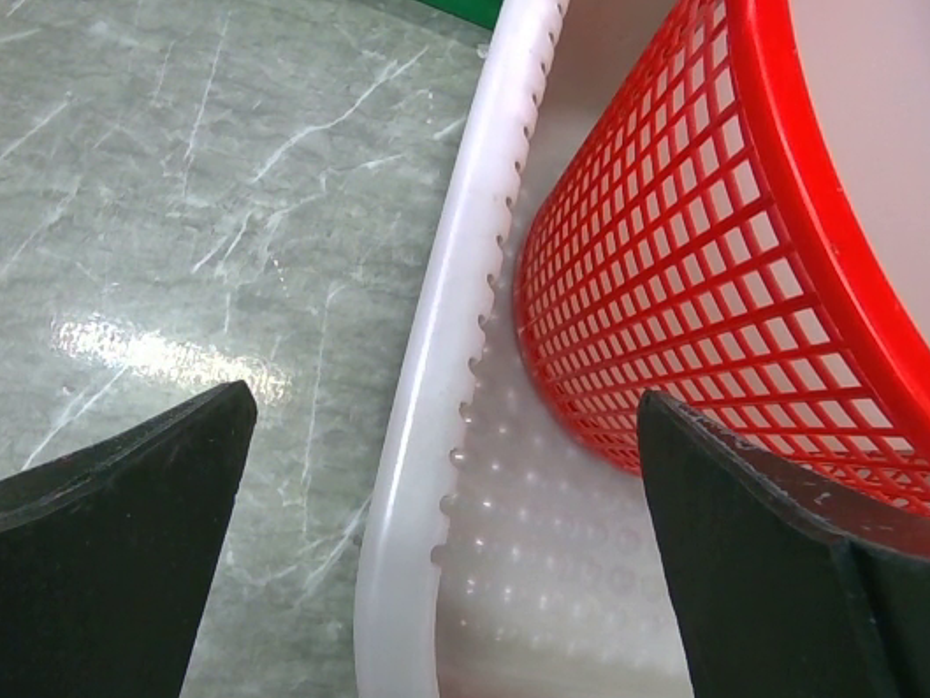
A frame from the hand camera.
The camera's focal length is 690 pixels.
Tell me if the tool tip is pointed at the red basket located at (711, 276) with no more than 4.6 centimetres of miss. True or false?

false

Along the approach direction, how far must the gripper still advance to reach the red basket located at (711, 276)? Round it. Spell it out.

four centimetres

Does the end effector have to travel left to line up with the white basket located at (515, 605)? True or false?

false

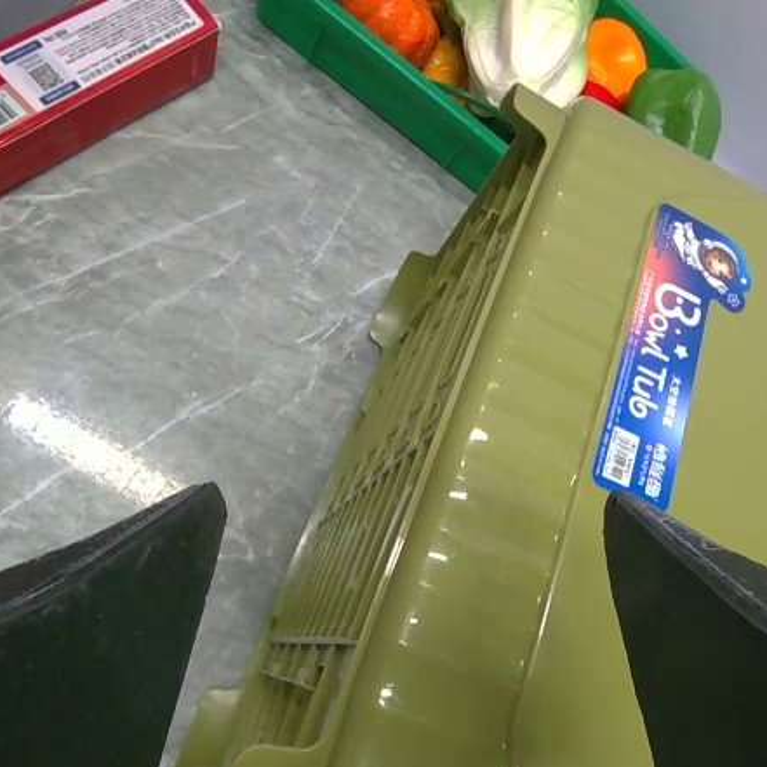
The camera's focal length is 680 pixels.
Along the approach direction, how far must the gripper still advance to reach the red box located at (9, 112)? Round it. Spell it out.

twenty-seven centimetres

Does the end effector have to travel left to line up with the red box located at (9, 112)? True or false?

true

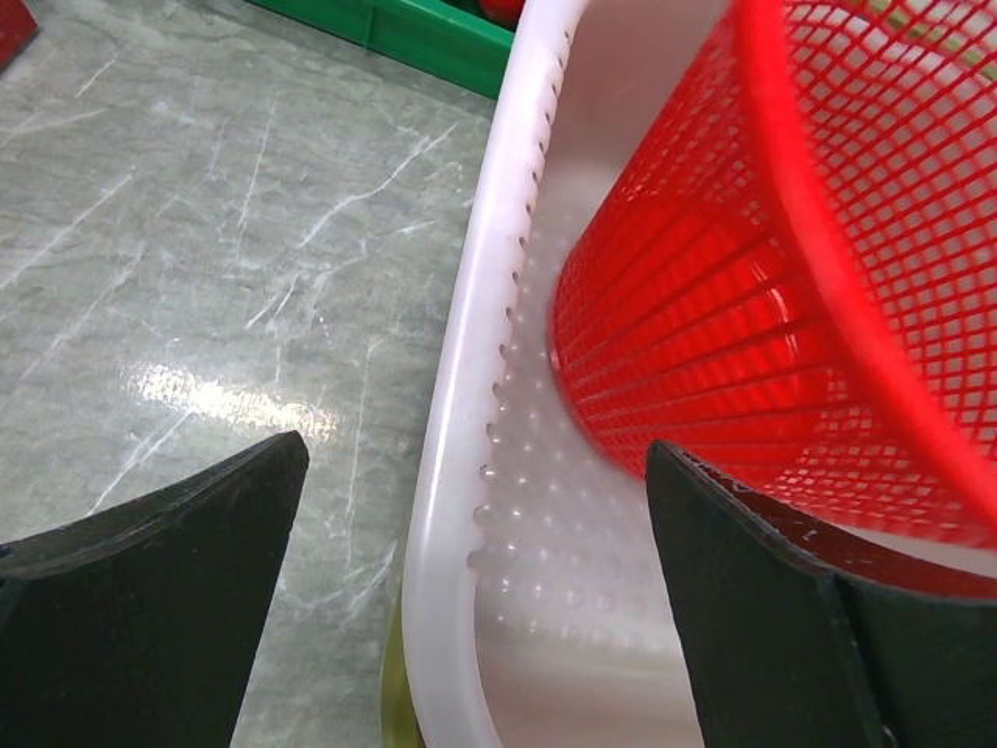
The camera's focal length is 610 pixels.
Does the end effector have to travel left to line up with the white perforated basket located at (541, 639)? True or false?

false

